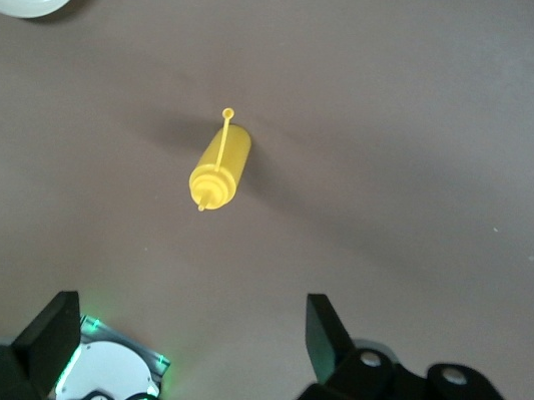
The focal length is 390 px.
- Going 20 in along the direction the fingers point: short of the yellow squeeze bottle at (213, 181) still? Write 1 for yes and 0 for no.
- 0
